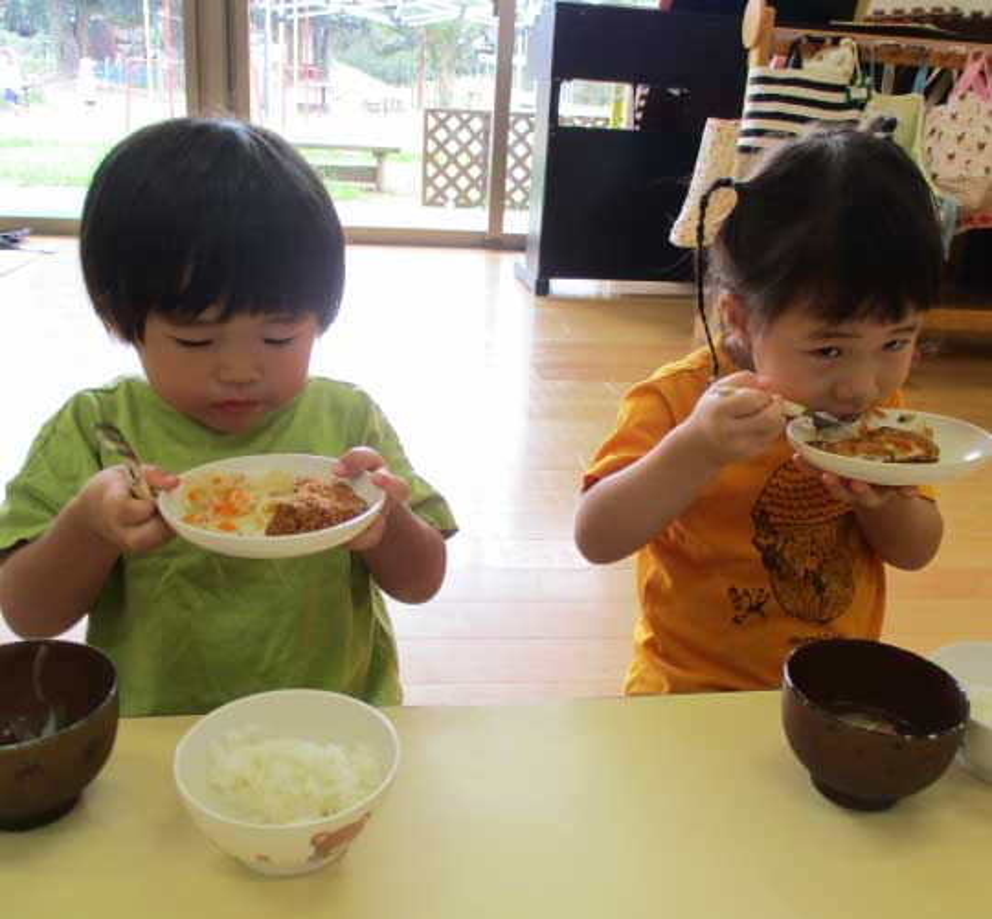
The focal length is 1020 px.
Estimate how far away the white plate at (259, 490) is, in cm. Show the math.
Edge pixels: (160, 514), (385, 497)
True span ≈ 16.8 cm
Span in pixels = √((385 - 160)² + (514 - 497)²) = 226 px
Depth = focal length × true span / span in pixels = 1020 × 16.8 / 226 = 75.8 cm
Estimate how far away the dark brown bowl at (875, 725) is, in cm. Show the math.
Edge pixels: (781, 717), (969, 717)
True span ≈ 13.6 cm
Span in pixels = 969 - 781 = 188 px
Depth = focal length × true span / span in pixels = 1020 × 13.6 / 188 = 73.8 cm
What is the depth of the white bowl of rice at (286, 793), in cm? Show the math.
Edge pixels: (172, 768), (398, 768)
True span ≈ 14.3 cm
Span in pixels = 398 - 172 = 226 px
Depth = focal length × true span / span in pixels = 1020 × 14.3 / 226 = 64.5 cm
